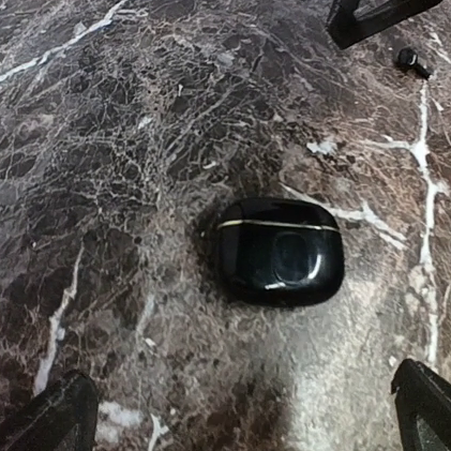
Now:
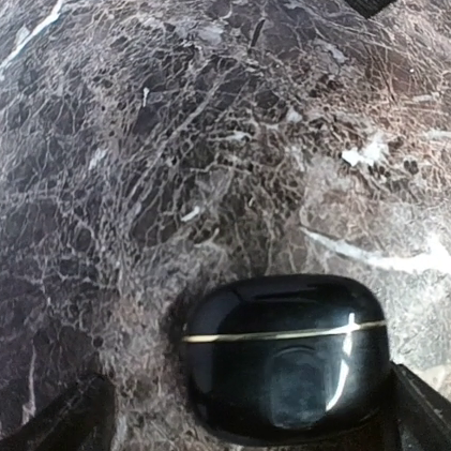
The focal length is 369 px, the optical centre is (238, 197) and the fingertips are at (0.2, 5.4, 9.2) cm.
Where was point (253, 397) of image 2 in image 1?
[264, 258]
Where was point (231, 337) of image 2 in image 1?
[253, 222]
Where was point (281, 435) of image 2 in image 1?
[276, 295]
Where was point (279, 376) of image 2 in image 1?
[281, 248]
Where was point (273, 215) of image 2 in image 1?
[262, 173]
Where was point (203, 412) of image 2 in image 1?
[229, 269]
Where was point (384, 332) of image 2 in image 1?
[340, 240]
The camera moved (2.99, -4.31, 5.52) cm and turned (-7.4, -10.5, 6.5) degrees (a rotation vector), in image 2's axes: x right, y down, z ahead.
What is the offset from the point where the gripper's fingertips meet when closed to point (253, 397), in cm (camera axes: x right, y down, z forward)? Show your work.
Same point in image 1: (264, 258)
Lens distortion: too large to triangulate
Depth ≈ 7.6 cm
Right of the camera ≈ 0.3 cm
Down from the camera ≈ 4.6 cm
From the fingertips = (right, down, depth) − fingertips = (0.3, 4.6, 7.6) − (0.2, 5.4, 9.2) = (0.1, -0.8, -1.6) cm
Between the fingers? maybe
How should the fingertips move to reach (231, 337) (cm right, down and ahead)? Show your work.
Same point in image 1: (253, 222)
Lens distortion: small
With the camera's turn undone = (253, 222) rotated by (7.4, 10.5, -6.5) degrees = (322, 168)
Shift in y = 168 − 337 = -169 px
Pixels from centre = 168 − 197 = -29 px
Depth = (focal length × move down − pixels from centre × move ahead) ÷ shift = (369 × (-4.31) − (-29) × 5.52) ÷ (-169) = (-1590.39 − (-160.08)) ÷ (-169) = -1430.31 ÷ (-169) = 8.5 cm
Right of the camera ≈ -0.2 cm
Down from the camera ≈ 3.4 cm
From the fingertips = (right, down, depth) − fingertips = (-0.2, 3.4, 8.5) − (0.2, 5.4, 9.2) = (-0.4, -2.0, -0.7) cm
Between the fingers? no
